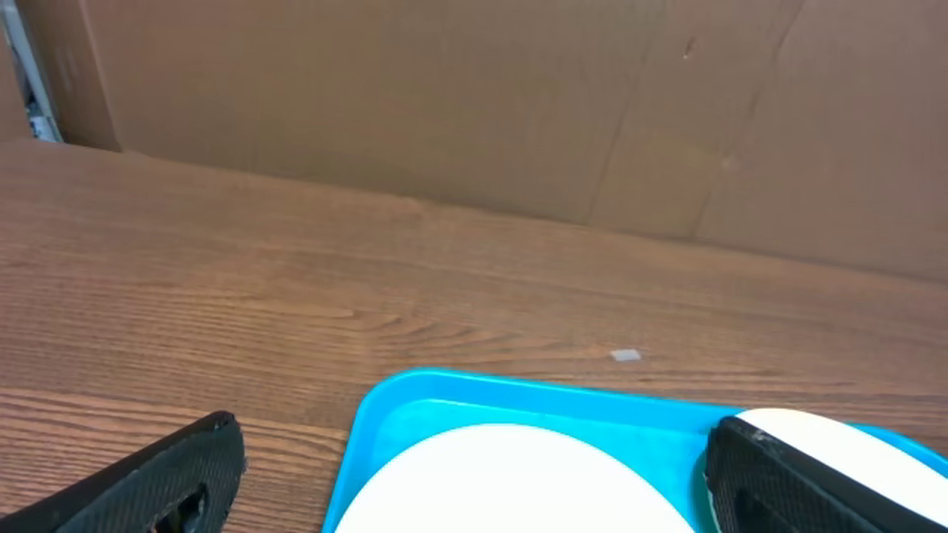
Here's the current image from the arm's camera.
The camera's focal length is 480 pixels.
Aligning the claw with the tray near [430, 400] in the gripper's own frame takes 0.03 m to the left and 0.15 m down.
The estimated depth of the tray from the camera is 0.32 m.
